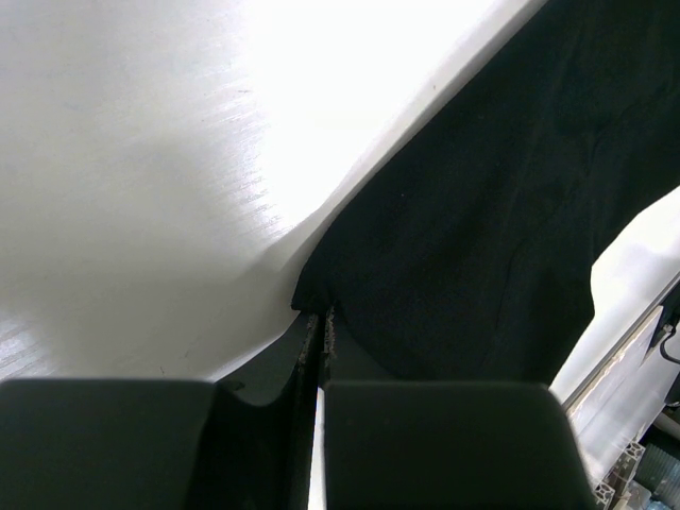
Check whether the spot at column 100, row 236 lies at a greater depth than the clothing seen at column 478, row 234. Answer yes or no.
No.
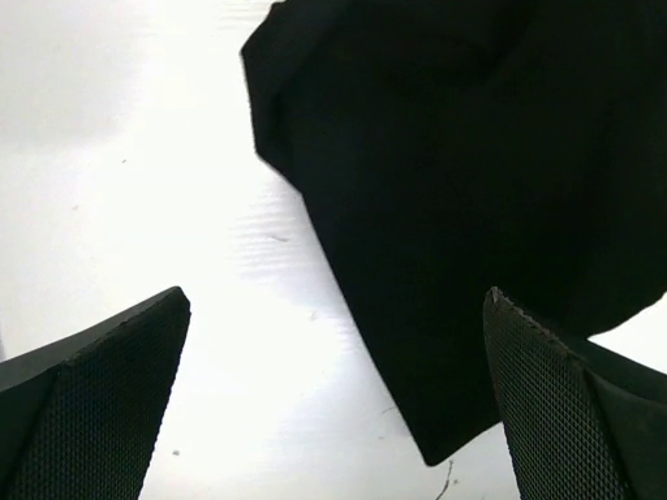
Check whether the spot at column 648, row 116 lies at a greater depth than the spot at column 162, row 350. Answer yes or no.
Yes.
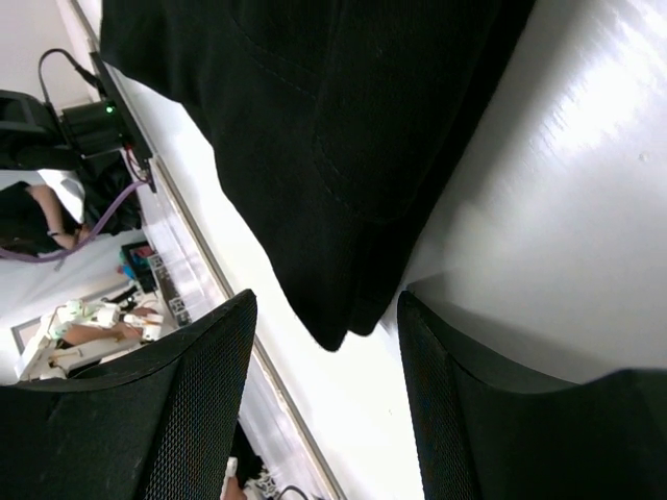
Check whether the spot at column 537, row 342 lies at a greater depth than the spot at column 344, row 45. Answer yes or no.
Yes.
